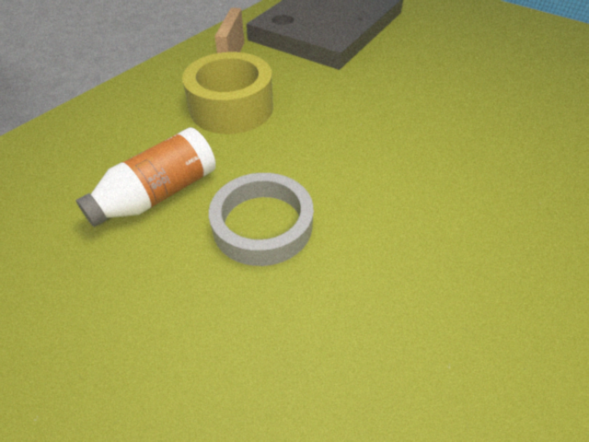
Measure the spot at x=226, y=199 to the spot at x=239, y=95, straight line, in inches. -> 5.5 inches
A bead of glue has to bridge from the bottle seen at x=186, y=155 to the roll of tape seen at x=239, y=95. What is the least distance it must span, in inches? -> 1.9 inches
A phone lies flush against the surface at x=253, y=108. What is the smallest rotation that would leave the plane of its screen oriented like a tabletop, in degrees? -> 90 deg
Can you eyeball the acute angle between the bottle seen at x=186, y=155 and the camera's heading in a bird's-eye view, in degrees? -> 47 deg
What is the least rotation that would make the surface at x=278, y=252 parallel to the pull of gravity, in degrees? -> 1 deg
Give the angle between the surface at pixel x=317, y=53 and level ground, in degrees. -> 90 deg
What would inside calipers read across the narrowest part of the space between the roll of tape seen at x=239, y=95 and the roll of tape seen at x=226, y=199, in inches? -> 3.9 inches
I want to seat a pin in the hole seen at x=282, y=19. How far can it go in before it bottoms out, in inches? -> 0.4 inches
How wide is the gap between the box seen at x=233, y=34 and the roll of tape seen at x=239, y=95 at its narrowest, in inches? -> 1.3 inches
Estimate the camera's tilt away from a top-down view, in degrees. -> 41 deg
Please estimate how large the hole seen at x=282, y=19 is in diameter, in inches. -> 1.4 inches
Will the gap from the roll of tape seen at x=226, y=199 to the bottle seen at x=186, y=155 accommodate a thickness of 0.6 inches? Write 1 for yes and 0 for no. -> 1
